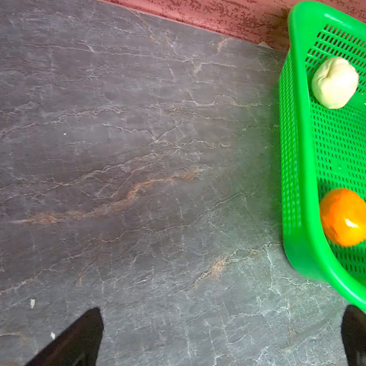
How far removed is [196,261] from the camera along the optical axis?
0.25 meters

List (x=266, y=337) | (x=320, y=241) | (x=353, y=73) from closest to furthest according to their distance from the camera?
(x=320, y=241), (x=266, y=337), (x=353, y=73)

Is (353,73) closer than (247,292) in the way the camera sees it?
No

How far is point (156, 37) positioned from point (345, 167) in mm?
334

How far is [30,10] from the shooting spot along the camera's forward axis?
337 millimetres

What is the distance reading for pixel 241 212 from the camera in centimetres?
27.6

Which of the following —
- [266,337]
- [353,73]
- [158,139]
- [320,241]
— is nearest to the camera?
[320,241]

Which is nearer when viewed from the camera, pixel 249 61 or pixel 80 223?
pixel 80 223

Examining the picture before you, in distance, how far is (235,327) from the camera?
22.7cm

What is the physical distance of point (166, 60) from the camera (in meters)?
0.35

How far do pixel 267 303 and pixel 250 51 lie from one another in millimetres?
360

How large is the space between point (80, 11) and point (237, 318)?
0.41 meters

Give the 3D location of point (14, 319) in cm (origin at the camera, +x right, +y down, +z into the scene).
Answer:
(-12.5, 9.7, 20.8)

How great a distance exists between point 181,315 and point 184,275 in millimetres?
32

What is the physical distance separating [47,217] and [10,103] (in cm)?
12.5

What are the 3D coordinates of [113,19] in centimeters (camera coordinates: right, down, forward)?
(-9.4, -21.5, 36.0)

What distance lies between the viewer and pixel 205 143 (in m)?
0.30

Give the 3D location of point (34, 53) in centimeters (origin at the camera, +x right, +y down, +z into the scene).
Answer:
(-16.7, -14.0, 31.1)

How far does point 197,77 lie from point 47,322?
306mm

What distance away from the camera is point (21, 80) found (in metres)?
0.29

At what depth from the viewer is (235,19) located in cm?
40.5

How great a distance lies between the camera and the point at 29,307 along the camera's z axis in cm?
21.2

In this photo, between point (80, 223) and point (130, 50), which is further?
point (130, 50)
